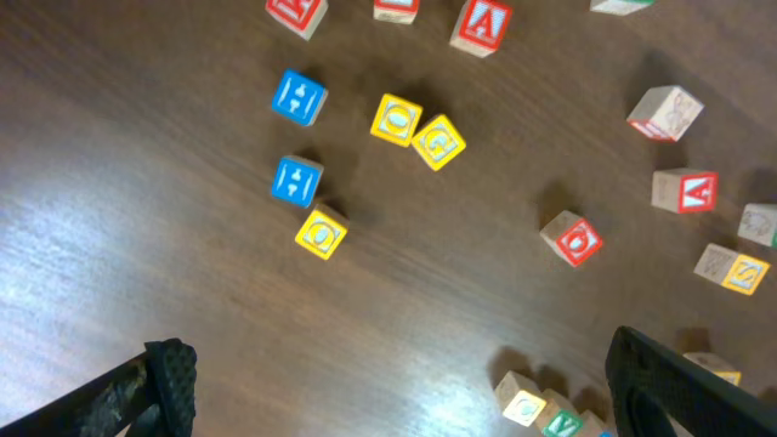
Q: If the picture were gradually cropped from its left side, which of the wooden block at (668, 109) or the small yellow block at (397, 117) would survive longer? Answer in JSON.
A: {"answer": "the wooden block"}
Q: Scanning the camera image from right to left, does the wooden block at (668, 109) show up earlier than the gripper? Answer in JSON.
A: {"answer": "yes"}
